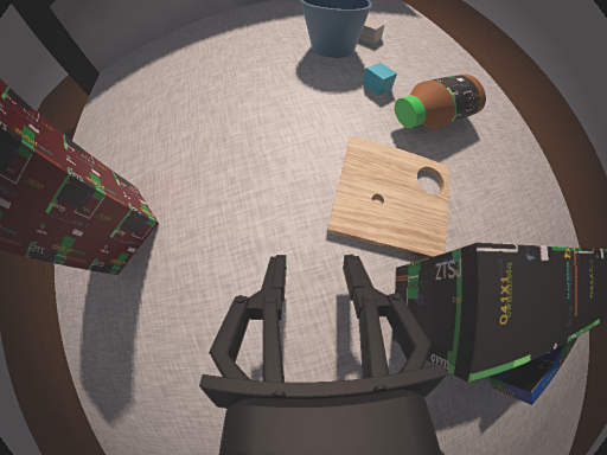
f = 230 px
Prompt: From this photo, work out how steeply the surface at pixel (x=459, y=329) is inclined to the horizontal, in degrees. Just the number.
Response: 90

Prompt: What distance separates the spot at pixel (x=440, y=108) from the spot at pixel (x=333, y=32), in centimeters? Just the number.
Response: 14.9

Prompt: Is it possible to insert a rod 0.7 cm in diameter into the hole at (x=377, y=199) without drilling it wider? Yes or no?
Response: Yes.

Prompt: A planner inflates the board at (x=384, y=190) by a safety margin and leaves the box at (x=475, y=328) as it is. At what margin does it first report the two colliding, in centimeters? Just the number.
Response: 0.6

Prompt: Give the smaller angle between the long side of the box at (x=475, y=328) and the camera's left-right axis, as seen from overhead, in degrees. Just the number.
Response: 4

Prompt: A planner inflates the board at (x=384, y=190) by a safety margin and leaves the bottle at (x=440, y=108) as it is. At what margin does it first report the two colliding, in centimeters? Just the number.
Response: 2.4

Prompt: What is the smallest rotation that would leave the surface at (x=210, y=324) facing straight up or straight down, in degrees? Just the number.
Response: 0

